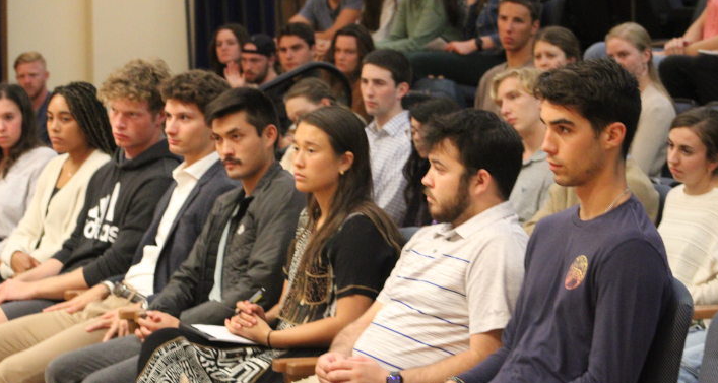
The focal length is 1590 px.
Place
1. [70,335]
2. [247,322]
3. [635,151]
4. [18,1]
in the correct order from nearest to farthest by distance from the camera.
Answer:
[247,322] < [70,335] < [635,151] < [18,1]

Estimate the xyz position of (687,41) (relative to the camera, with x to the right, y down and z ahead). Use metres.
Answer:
(1.64, -0.75, 7.96)

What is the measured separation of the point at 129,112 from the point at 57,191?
941 millimetres

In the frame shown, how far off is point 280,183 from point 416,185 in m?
1.66

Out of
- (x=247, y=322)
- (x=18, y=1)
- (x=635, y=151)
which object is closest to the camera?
(x=247, y=322)

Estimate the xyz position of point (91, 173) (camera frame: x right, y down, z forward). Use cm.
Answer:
(-119, -8, 711)

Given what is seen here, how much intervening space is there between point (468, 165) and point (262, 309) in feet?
3.58

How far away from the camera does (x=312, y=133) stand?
4.59 meters

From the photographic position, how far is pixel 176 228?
19.1 feet

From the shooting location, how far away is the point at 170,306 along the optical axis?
527cm

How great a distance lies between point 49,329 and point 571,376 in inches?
134

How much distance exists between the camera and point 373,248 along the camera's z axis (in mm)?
4207

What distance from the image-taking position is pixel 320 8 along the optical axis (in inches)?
480

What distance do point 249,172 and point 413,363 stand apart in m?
1.76

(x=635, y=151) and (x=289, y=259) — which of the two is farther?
(x=635, y=151)

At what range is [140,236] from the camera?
6270mm

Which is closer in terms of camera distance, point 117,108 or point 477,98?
point 117,108

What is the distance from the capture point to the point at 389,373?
357 cm

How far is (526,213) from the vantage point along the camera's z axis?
229 inches

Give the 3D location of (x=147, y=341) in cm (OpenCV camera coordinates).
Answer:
(-58, 42, 441)

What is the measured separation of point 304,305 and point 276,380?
0.27m

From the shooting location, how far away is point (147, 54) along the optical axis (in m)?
13.5

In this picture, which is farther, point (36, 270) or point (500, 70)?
point (500, 70)
